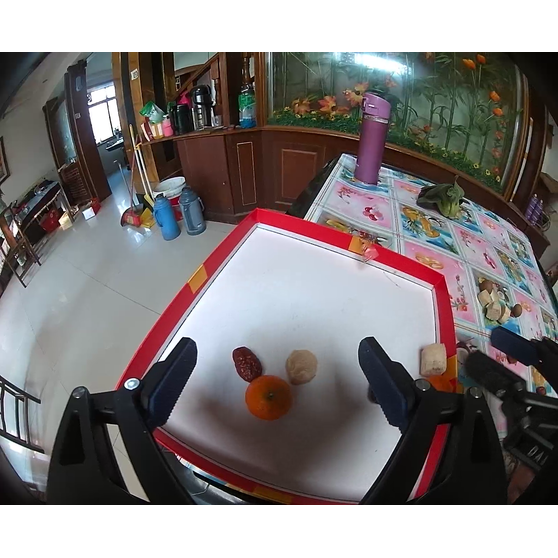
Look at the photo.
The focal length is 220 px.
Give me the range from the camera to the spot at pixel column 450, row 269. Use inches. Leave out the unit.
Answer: 10.1
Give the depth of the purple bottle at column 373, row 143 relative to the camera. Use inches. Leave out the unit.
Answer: 14.6
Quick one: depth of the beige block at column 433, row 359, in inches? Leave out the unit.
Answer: 5.8
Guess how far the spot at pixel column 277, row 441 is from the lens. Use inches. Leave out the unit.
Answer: 4.9
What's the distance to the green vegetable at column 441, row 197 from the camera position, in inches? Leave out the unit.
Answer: 13.4
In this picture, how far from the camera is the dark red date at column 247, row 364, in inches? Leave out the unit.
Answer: 6.0
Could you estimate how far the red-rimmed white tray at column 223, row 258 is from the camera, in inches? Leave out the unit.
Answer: 8.9
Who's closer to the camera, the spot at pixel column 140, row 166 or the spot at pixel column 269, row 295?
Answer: spot at pixel column 269, row 295
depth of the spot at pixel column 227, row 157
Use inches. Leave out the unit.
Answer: 46.7
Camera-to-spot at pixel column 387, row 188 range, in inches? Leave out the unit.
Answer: 17.1
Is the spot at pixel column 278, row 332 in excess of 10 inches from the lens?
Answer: no
